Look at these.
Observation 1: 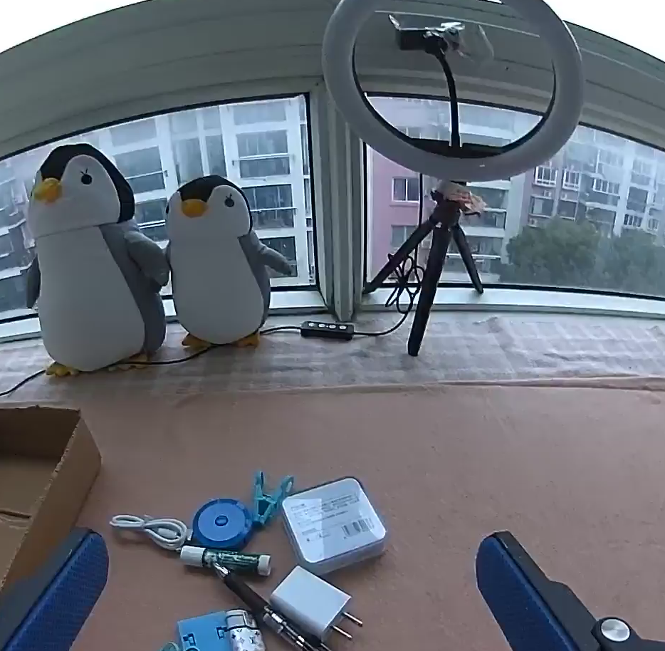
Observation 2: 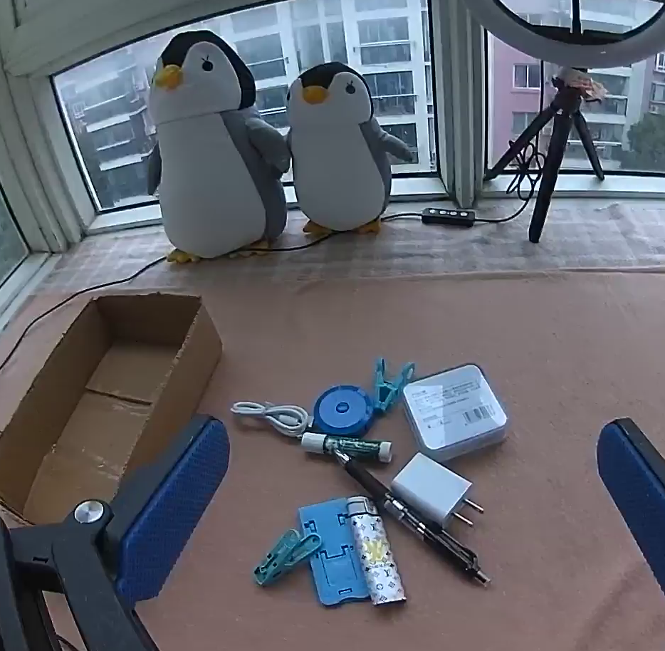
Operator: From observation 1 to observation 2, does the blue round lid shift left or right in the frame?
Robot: Right.
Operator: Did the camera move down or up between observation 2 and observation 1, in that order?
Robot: Up.
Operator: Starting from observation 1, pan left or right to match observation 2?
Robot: Left.
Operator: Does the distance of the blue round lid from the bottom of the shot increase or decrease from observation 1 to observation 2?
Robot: Increase.
